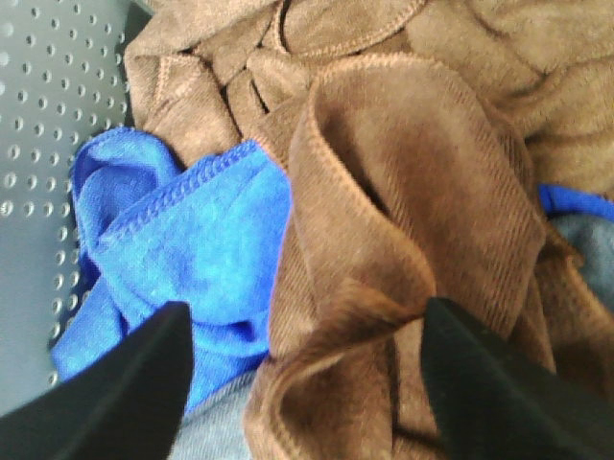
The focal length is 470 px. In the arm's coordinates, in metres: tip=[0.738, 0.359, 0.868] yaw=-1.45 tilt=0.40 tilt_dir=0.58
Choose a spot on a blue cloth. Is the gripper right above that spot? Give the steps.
Blue cloth: pixel (193, 237)
Going straight down, the gripper lands at: (308, 327)
Error right in the picture ≈ -0.058 m
Error up in the picture ≈ 0.019 m
Picture right, in the arm's axes = (cos(yaw), sin(yaw)) = (cos(-1.45), sin(-1.45)) = (0.121, -0.993)
Picture up, in the arm's axes = (-sin(yaw), cos(yaw)) = (0.993, 0.121)
Move = error right * picture right + error up * picture up = -0.058 * (0.121, -0.993) + 0.019 * (0.993, 0.121) = (0.012, 0.060) m
Target = tip + move = (0.738, 0.359) + (0.012, 0.060) = (0.750, 0.419) m
Length of the move = sqrt(0.012^2 + 0.060^2) = 0.061 m
Lined up (within 0.02 m)? 0.061 >= 0.02, so no
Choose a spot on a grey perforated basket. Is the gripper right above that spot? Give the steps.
Grey perforated basket: pixel (62, 77)
Going straight down, the gripper lands at: (308, 327)
Error right in the picture ≈ -0.107 m
Error up in the picture ≈ 0.081 m
Picture right, in the arm's axes = (cos(yaw), sin(yaw)) = (cos(-1.45), sin(-1.45)) = (0.121, -0.993)
Picture up, in the arm's axes = (-sin(yaw), cos(yaw)) = (0.993, 0.121)
Move = error right * picture right + error up * picture up = -0.107 * (0.121, -0.993) + 0.081 * (0.993, 0.121) = (0.067, 0.116) m
Target = tip + move = (0.738, 0.359) + (0.067, 0.116) = (0.805, 0.475) m
Length of the move = sqrt(0.067^2 + 0.116^2) = 0.134 m
Lined up (within 0.02 m)? 0.134 >= 0.02, so no
